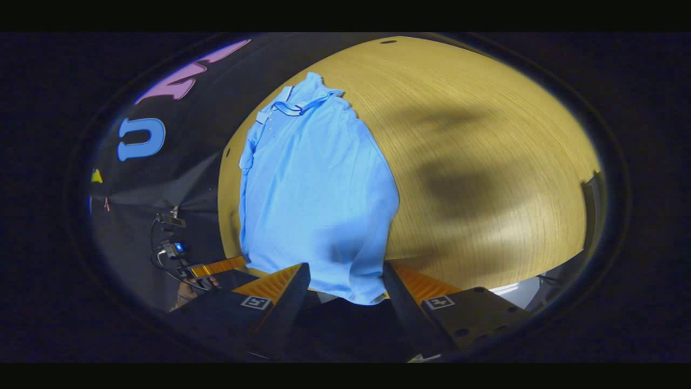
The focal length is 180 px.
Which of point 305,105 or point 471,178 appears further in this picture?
point 305,105

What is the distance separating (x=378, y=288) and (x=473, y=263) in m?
0.102

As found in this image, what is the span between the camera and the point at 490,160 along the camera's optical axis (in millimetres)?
121

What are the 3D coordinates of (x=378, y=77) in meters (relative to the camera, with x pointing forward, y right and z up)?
(0.209, 0.051, 0.221)

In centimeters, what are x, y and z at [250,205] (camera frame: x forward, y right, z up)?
(38.2, -23.8, -1.8)

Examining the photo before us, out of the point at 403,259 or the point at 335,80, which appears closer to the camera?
the point at 403,259

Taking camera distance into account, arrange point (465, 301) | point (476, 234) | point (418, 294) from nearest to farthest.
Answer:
point (465, 301) < point (418, 294) < point (476, 234)

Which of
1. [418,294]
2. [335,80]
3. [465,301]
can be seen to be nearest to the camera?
[465,301]

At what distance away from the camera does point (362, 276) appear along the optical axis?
164 mm

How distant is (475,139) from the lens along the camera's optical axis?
0.131 metres

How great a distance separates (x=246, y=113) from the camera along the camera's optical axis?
575 millimetres

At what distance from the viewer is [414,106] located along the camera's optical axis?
0.570ft

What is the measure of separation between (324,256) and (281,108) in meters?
0.362

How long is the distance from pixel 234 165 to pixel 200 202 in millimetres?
390

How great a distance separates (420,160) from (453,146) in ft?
0.136

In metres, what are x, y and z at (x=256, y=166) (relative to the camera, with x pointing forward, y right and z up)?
(0.383, -0.226, 0.093)

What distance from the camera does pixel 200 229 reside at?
0.729 meters

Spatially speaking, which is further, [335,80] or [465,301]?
[335,80]

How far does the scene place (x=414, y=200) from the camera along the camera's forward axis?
169 mm

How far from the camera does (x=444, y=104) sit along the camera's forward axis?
0.151 metres

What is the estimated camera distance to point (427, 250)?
154 mm

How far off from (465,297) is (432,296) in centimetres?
2.1

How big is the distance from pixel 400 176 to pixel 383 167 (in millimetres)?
23
